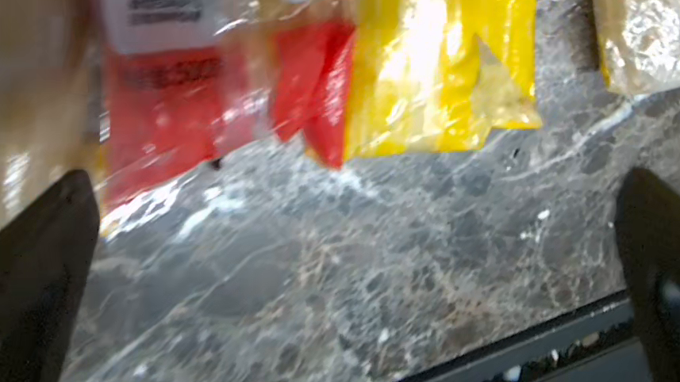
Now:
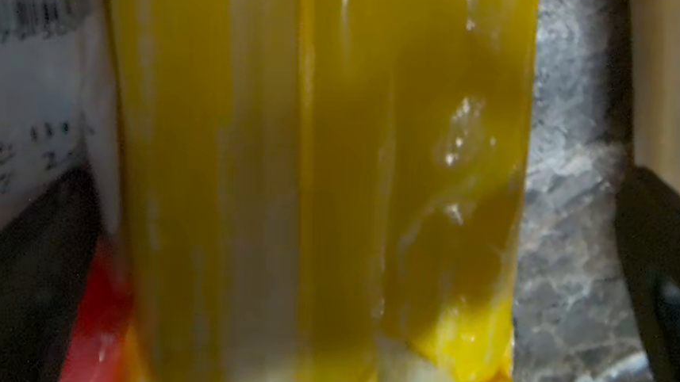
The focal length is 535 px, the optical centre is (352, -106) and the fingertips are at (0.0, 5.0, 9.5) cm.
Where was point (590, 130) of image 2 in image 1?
out of view
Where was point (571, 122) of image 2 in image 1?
out of view
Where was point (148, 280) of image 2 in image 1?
out of view
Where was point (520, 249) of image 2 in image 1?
[537, 38]
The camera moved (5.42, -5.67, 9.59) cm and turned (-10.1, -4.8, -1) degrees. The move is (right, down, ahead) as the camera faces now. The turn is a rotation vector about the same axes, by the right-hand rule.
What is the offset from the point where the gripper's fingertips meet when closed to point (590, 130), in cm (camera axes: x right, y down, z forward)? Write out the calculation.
Same point in image 1: out of view, so can't triangulate
Estimated depth: about 12.2 cm
Right of the camera: about 5.4 cm
Down from the camera: about 5.1 cm
Offset = (right, down, depth) - fingertips = (5.4, 5.1, 12.2) - (0.0, 5.0, 9.5) = (5.4, 0.1, 2.7) cm
Would closing now pinch that exact spot? no
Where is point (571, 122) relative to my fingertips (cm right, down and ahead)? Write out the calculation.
Same point in image 1: out of view, so can't triangulate
Estimated depth: about 12.1 cm
Right of the camera: about 5.0 cm
Down from the camera: about 4.8 cm
Offset = (right, down, depth) - fingertips = (5.0, 4.8, 12.1) - (0.0, 5.0, 9.5) = (5.0, -0.2, 2.6) cm
Would closing now pinch that exact spot? no
